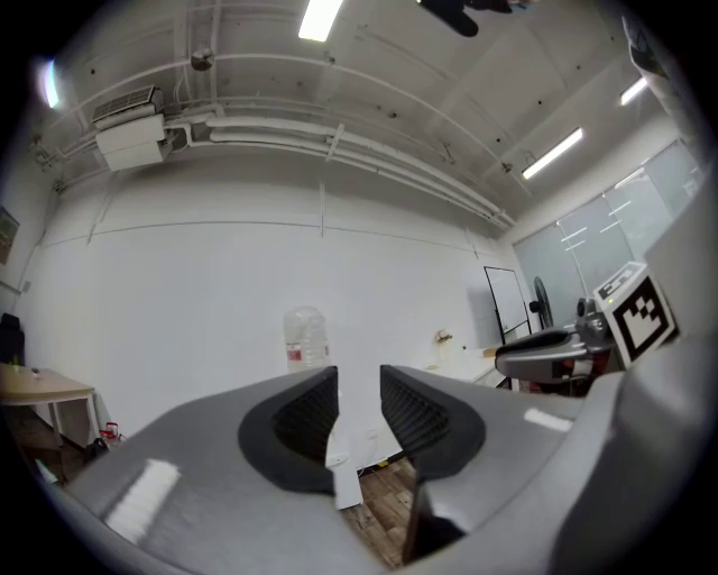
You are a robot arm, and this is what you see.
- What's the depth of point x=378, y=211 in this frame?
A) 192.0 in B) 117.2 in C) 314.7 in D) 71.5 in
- D)
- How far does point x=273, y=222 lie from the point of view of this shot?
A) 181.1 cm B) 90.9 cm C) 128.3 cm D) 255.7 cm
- C)
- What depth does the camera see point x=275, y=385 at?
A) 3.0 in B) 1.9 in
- A)
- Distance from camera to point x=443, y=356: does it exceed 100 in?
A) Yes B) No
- B)
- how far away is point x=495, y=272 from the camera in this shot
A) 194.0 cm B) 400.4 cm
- A)
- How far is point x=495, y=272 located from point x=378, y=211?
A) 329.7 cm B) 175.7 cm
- B)
